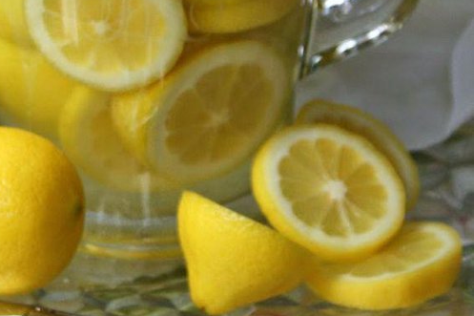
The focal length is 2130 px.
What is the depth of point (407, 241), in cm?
77.6
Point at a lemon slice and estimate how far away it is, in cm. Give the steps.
Position in the image: (206, 112)
Edge pixels: (132, 149), (284, 68)
Apparent size = √((284 − 132)² + (149 − 68)²) = 172 px
Actual size ≈ 6.3 cm
Distance from the camera = focal length × actual size ÷ apparent size = 2130 × 6.3 ÷ 172 = 78.0 cm
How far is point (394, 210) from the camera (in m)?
0.774
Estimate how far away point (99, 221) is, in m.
0.798
